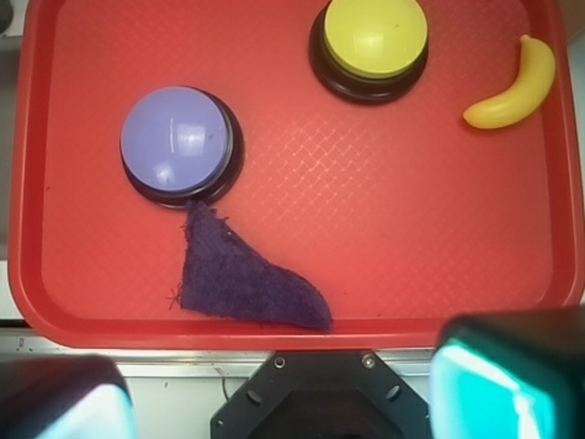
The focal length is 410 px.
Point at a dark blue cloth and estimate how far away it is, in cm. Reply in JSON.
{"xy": [243, 280], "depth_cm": 26.8}
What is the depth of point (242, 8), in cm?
29.9
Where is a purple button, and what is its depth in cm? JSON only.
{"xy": [176, 141], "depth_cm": 25.5}
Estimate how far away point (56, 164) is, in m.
0.288
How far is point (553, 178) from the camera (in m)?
0.290
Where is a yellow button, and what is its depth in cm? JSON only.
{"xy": [375, 30], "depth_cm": 26.3}
